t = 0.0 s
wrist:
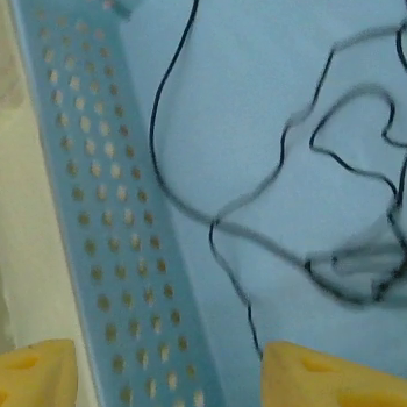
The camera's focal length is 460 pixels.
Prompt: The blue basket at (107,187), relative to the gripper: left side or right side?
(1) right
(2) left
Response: (2) left

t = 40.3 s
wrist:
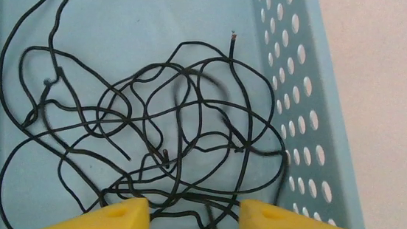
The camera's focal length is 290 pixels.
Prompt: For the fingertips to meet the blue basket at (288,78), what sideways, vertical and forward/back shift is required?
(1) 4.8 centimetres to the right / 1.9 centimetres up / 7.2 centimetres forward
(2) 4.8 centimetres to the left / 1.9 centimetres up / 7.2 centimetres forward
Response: (1) 4.8 centimetres to the right / 1.9 centimetres up / 7.2 centimetres forward

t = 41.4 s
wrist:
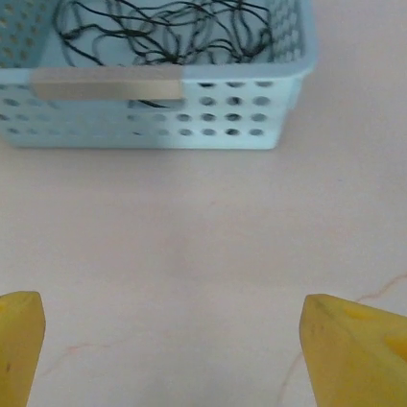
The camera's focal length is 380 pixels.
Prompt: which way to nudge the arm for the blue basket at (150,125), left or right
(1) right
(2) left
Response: (2) left

